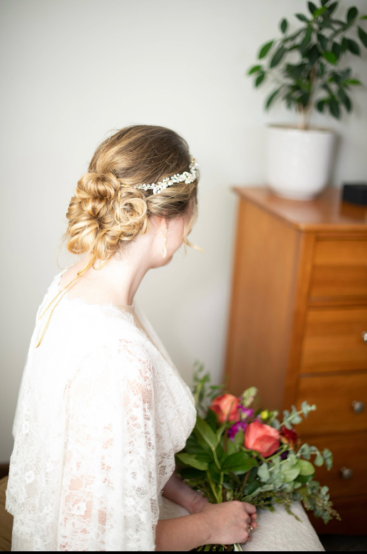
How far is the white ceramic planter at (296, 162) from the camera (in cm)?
150.6
